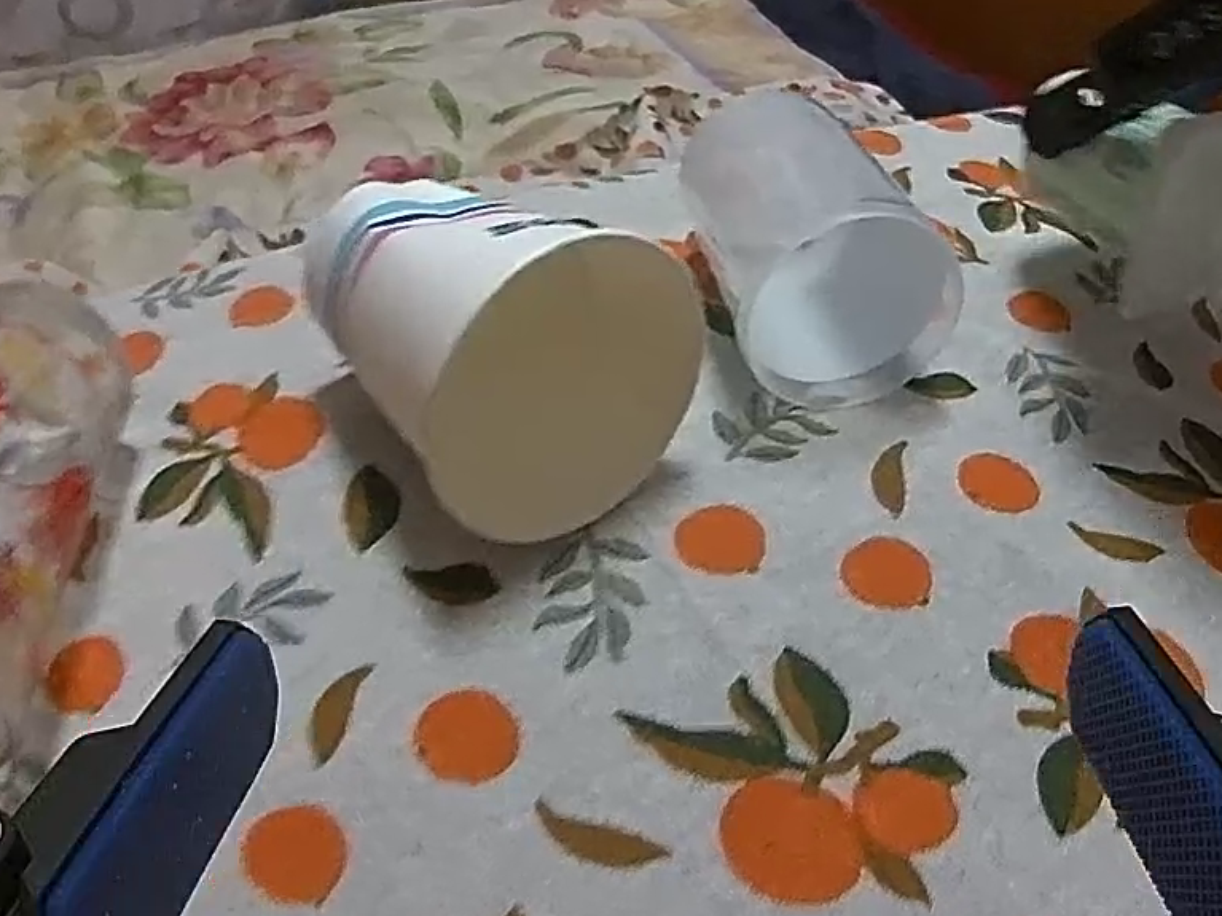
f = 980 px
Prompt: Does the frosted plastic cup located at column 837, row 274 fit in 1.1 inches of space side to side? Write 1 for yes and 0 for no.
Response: 0

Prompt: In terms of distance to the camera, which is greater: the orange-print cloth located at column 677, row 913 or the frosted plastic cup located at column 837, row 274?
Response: The frosted plastic cup

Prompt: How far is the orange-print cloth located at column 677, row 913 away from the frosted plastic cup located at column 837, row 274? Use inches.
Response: Around 6.1 inches

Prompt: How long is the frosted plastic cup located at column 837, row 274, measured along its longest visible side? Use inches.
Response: Around 3.7 inches

